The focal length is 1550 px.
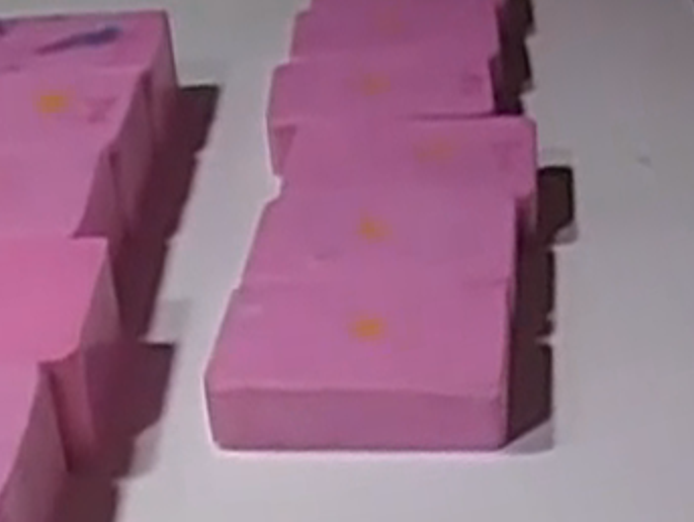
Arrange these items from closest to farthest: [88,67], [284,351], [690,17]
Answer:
1. [284,351]
2. [88,67]
3. [690,17]

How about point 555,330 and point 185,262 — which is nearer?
point 555,330

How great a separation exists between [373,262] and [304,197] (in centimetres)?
4.3

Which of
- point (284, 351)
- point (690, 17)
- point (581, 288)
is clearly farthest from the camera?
point (690, 17)

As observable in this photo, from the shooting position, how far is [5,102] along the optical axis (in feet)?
1.487

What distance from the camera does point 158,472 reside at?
0.352 m

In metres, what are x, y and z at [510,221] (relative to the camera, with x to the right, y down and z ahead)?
(0.042, -0.010, 0.397)

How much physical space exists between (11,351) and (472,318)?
10.6 centimetres

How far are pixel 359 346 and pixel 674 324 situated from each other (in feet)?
0.281

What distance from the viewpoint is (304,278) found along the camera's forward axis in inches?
15.11

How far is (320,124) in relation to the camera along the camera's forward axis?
454mm

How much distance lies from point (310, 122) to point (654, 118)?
0.106 meters

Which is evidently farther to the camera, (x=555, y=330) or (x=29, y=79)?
(x=29, y=79)

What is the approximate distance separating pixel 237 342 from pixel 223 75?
188 mm

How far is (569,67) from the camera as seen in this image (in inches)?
20.06

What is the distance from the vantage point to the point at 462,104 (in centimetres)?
45.7

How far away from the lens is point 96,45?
47.9cm

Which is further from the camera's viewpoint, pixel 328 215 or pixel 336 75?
pixel 336 75

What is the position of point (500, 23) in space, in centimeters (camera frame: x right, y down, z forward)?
(5.0, -7.8, 50.8)

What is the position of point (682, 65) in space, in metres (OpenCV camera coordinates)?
(0.111, -0.064, 0.510)

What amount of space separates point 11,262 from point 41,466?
0.072 meters

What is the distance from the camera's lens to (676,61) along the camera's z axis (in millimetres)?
511

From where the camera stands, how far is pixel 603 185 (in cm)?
44.4
